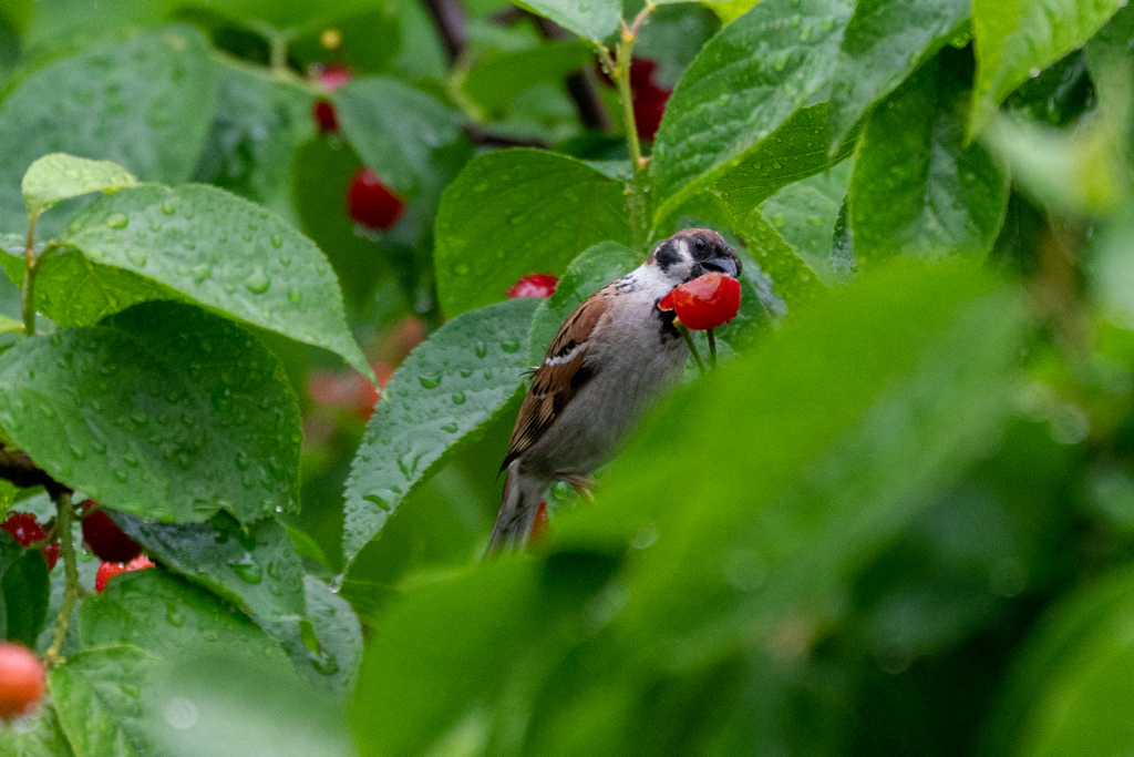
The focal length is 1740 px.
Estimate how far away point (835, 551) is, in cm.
29.2
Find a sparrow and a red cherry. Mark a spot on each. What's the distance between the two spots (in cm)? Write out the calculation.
Sparrow: at (600, 380), depth ≈ 61.3 cm
Red cherry: at (704, 300), depth ≈ 45.4 cm
Difference across the image ≈ 3.2 cm
Depth difference = 61.3 - 45.4 = 15.9 cm
Total distance = sqrt(difference across the image^2 + depth difference^2) = sqrt(3.2^2 + 15.9^2) = 16.2 cm
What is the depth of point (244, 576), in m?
0.496
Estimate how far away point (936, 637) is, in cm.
30.7
